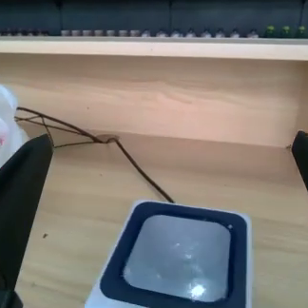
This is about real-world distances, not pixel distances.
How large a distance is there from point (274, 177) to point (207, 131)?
158 millimetres

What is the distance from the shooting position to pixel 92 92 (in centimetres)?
58.7

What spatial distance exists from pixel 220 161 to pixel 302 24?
154.3 cm

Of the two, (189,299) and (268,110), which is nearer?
(189,299)

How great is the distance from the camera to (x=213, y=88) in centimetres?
51.9

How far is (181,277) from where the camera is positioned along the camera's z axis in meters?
0.195

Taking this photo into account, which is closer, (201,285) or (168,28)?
(201,285)

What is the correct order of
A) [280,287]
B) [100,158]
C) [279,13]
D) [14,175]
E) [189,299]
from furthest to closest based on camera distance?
[279,13]
[100,158]
[280,287]
[189,299]
[14,175]

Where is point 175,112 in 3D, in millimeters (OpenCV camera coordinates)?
(38, -74, 558)

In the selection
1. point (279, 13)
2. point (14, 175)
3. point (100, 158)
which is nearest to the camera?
point (14, 175)

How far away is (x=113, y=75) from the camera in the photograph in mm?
559

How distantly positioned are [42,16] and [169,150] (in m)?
1.761

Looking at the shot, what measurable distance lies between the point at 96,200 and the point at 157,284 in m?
0.212

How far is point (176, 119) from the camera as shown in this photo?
562mm

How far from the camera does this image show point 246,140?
21.17 inches

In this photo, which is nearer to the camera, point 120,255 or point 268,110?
point 120,255

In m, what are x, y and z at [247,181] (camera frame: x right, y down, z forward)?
(0.128, 0.037, 0.424)

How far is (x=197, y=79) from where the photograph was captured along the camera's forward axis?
0.520 meters

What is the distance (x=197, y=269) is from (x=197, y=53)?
1.027 feet

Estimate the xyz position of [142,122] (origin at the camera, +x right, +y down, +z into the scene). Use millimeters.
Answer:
(-21, -59, 583)

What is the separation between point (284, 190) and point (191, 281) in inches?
10.16

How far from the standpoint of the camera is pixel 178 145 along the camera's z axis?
1.762ft

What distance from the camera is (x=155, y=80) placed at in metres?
0.542
